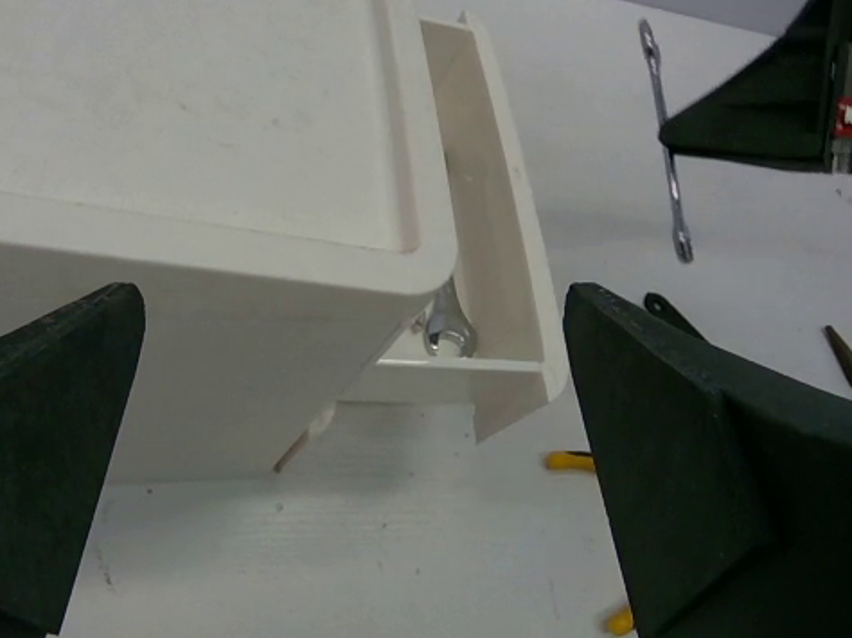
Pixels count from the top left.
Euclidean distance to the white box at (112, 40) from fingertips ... 14.8cm
